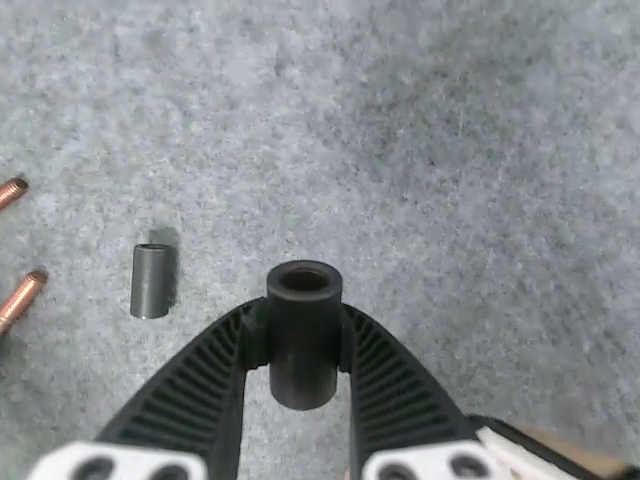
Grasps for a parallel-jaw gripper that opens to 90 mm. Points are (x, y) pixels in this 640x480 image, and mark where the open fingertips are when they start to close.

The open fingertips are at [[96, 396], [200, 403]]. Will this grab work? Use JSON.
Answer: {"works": false, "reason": "misses"}

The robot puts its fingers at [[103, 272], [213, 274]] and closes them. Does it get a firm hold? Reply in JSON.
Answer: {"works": true}

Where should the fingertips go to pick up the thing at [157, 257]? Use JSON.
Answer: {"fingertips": [[121, 275], [194, 283]]}

